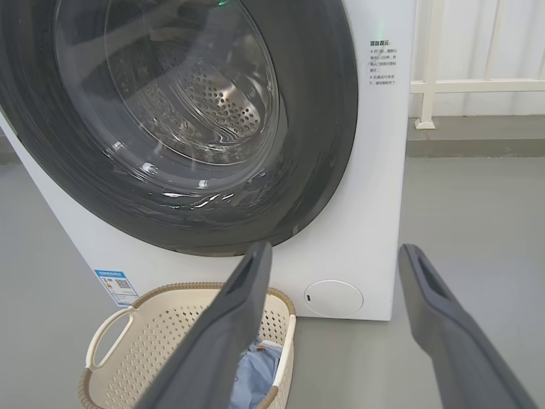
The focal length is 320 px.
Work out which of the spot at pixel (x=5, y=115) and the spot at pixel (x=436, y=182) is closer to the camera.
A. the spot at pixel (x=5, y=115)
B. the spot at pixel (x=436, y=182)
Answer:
A
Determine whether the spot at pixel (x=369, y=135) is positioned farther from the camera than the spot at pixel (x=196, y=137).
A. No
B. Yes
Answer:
A
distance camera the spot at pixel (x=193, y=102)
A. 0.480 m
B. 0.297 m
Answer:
A
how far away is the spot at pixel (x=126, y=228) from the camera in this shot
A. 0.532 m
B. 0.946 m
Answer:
A
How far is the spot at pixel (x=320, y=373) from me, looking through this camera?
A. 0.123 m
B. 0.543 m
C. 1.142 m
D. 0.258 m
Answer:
B
